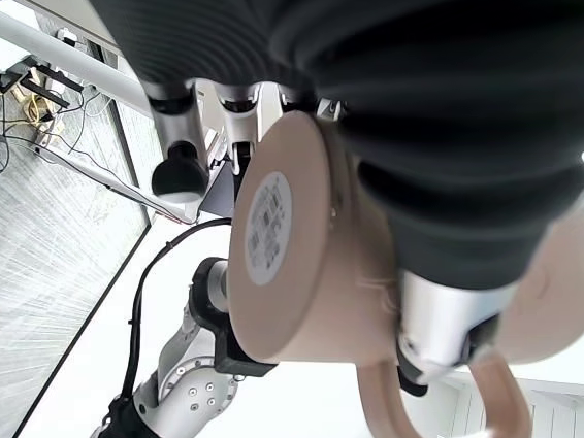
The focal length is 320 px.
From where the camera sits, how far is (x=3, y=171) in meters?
1.14

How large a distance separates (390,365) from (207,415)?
0.20 m

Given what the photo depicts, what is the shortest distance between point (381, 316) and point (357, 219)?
0.089 ft

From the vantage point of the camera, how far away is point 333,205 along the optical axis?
0.07 meters

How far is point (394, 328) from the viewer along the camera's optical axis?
8.4cm

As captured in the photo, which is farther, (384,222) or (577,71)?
(384,222)

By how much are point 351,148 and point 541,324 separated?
90 mm

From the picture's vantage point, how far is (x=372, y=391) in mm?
90

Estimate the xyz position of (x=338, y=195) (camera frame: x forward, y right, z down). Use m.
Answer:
(0.075, 0.011, -0.005)

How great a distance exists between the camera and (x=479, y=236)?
0.05 m

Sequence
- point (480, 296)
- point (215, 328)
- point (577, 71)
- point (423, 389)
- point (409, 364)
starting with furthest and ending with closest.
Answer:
point (215, 328), point (423, 389), point (409, 364), point (480, 296), point (577, 71)

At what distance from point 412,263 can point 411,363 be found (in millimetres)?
34

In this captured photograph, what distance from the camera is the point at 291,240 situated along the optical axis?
0.09 meters

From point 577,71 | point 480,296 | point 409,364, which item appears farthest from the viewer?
point 409,364

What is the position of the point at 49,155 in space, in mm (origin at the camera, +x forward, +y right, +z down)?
(1251, -939, -245)

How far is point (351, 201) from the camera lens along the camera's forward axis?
76 millimetres

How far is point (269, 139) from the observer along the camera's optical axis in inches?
4.31

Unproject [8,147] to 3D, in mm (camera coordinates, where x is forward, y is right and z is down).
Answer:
(1114, -977, -244)

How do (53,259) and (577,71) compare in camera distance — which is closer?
(577,71)

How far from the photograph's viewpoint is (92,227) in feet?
6.59

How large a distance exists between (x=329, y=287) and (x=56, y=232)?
1996mm

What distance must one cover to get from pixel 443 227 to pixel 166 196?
0.325ft

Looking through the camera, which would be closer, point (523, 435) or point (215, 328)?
point (523, 435)
